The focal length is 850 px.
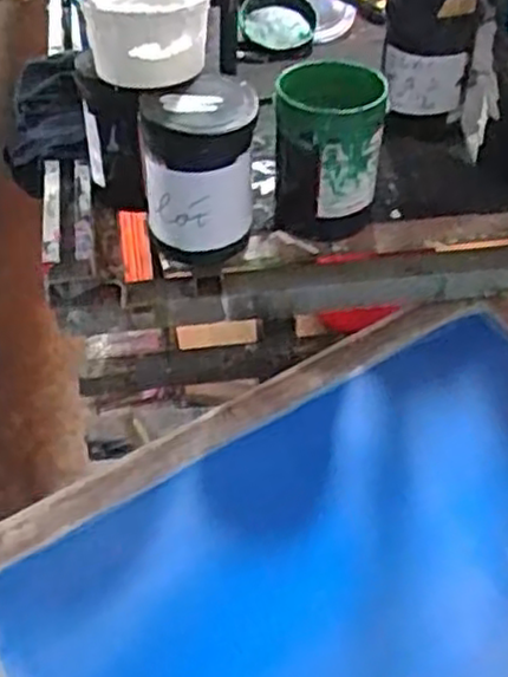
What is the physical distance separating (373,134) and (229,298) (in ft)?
0.737

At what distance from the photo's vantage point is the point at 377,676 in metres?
0.702

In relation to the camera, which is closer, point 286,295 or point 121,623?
point 121,623

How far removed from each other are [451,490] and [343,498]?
98 millimetres

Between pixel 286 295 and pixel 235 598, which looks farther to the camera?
pixel 286 295

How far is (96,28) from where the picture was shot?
0.775m

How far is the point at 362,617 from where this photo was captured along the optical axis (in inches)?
28.78

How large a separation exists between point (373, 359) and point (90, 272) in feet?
1.005

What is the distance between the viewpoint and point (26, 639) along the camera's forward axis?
0.712 m

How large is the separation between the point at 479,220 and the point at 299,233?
0.202m

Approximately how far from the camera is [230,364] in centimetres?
94.5

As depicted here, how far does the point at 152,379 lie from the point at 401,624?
36.0cm

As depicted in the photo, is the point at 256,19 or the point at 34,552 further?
the point at 256,19

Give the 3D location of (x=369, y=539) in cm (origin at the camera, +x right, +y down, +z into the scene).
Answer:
(10.0, 17.4, 77.5)

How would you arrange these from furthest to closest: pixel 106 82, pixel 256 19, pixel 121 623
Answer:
pixel 256 19 → pixel 106 82 → pixel 121 623

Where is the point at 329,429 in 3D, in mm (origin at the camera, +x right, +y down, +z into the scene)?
(72, 87, 850)

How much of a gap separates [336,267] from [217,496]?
277 millimetres

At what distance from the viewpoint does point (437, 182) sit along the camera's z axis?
1023 mm

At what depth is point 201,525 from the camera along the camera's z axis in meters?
0.780

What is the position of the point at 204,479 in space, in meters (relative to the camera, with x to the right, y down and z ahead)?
(-0.046, 0.131, 0.811)

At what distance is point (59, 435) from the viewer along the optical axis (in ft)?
6.055

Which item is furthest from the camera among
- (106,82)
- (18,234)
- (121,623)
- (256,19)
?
(18,234)

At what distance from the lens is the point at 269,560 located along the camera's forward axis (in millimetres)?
758
